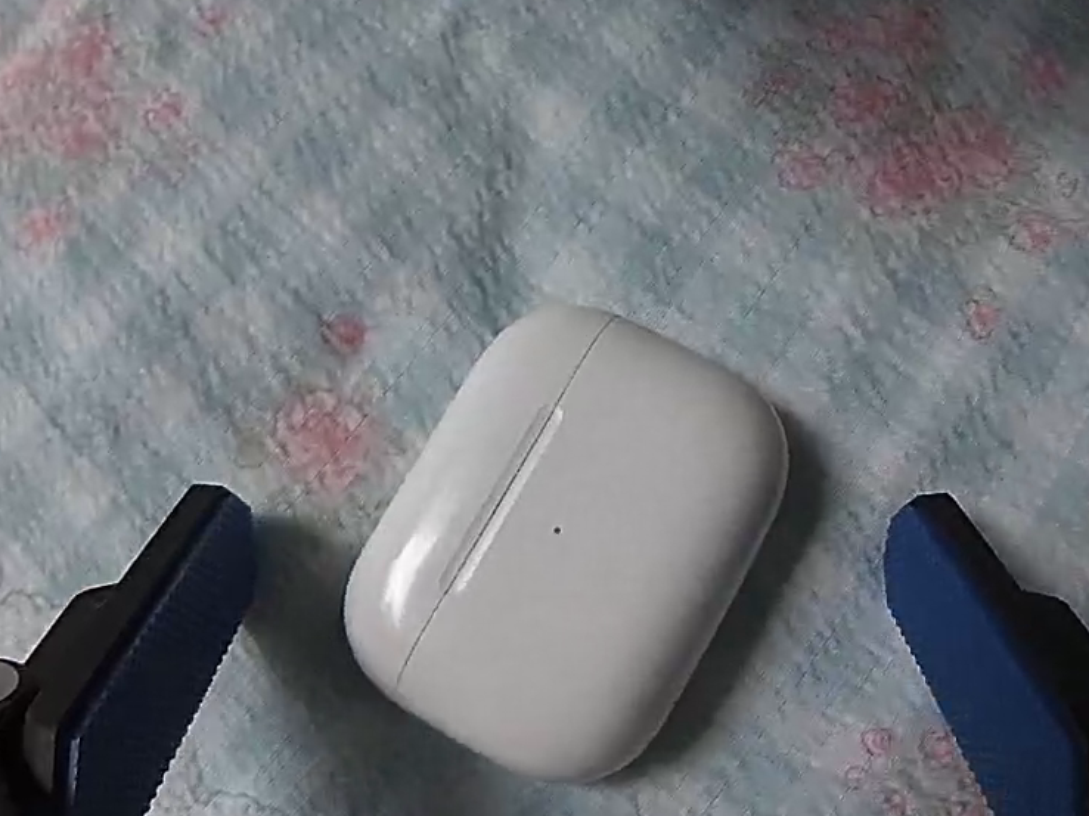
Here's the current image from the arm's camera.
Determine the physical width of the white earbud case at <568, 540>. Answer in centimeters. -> Roughly 4.9 cm.
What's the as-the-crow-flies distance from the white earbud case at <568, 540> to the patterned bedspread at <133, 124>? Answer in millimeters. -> Roughly 118 mm.
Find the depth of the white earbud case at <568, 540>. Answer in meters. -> Roughly 0.120 m.
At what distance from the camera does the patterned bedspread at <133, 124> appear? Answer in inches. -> Roughly 6.4 in.
